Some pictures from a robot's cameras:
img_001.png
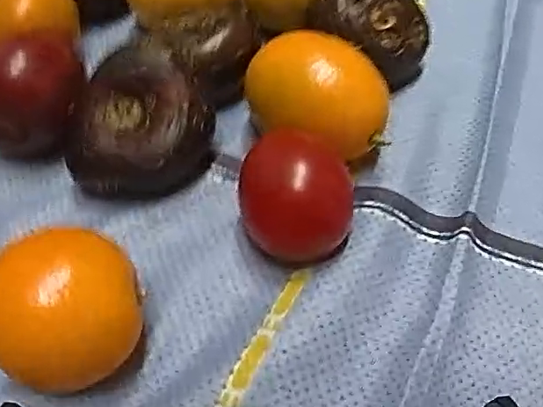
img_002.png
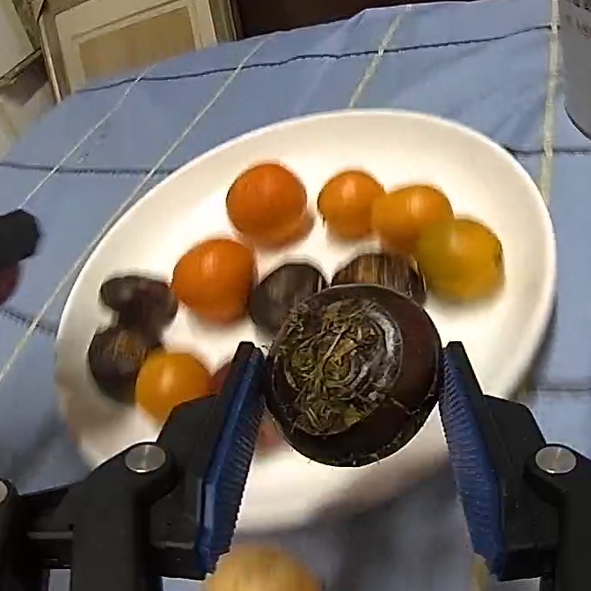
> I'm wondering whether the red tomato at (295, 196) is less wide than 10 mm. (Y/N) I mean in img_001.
N
